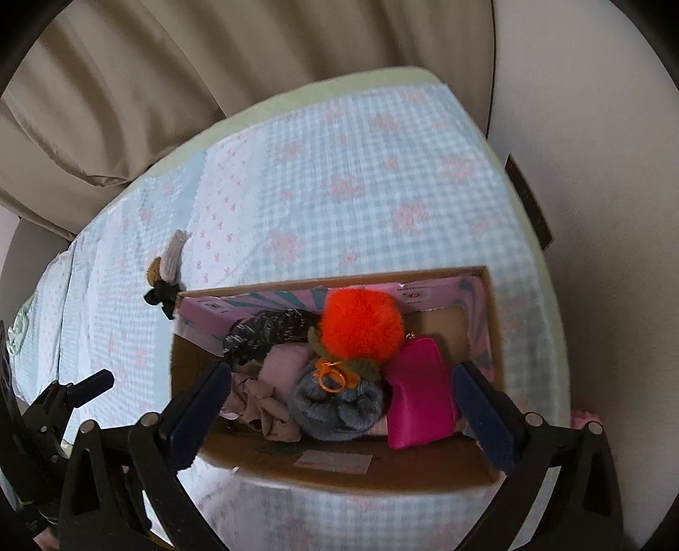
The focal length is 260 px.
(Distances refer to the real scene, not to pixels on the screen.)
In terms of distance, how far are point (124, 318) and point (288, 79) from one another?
66.0 centimetres

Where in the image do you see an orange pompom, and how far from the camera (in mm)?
(361, 326), 192 mm

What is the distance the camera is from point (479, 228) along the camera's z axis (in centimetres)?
25.9

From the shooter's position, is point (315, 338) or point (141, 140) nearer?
point (315, 338)

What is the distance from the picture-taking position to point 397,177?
31.0 cm

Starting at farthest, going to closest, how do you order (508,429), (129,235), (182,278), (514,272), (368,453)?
(129,235), (182,278), (514,272), (368,453), (508,429)

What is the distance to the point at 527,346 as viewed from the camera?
0.204 metres

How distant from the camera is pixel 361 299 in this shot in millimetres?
196

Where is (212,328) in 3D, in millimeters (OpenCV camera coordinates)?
(-146, 44, 271)

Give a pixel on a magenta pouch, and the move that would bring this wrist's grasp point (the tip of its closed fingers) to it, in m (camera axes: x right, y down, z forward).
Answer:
(420, 394), offset (0.063, 0.049, 0.063)

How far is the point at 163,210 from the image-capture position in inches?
17.82

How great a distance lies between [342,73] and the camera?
475 millimetres

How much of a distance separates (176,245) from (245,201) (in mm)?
148

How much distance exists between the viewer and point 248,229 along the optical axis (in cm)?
35.6

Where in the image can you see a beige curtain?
(191, 76)

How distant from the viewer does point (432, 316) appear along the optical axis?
24.1cm

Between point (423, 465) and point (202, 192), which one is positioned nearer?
point (423, 465)

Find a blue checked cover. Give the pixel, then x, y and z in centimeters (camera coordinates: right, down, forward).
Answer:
[361,178], at (2.7, -14.7, 32.4)

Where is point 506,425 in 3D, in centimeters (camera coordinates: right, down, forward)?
(5.2, 4.3, 6.2)

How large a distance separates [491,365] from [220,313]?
0.861 feet

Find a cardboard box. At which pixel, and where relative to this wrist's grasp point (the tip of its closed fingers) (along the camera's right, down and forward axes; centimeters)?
[187, 352], offset (-16.4, 3.0, 10.7)

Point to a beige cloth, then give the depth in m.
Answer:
(263,403), 0.228 m

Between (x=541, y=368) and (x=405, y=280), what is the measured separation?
0.559 ft
